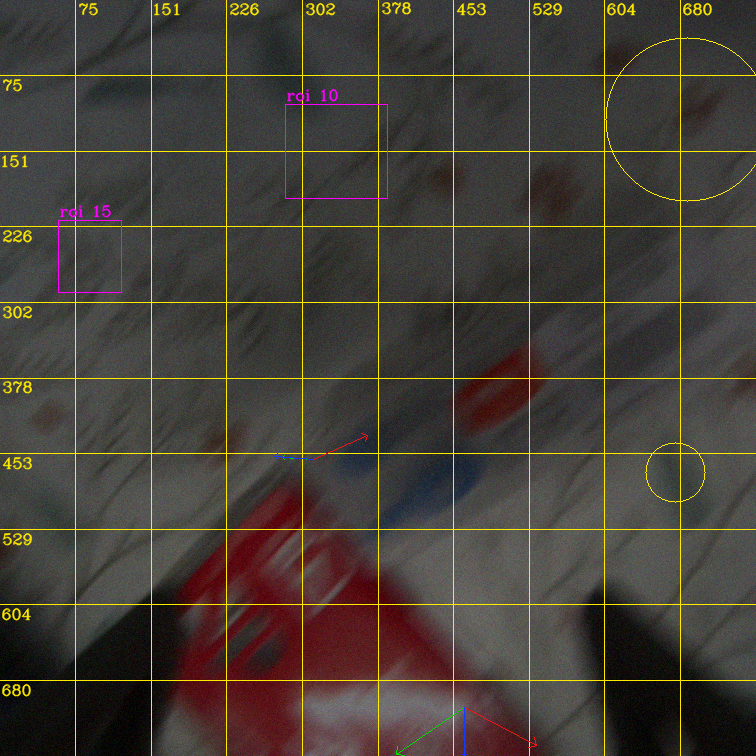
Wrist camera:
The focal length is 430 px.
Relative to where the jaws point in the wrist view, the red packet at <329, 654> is 2.1 in down.
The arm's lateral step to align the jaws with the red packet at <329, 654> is 0.7 in left.
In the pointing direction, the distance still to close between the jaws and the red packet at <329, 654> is 0.9 in.
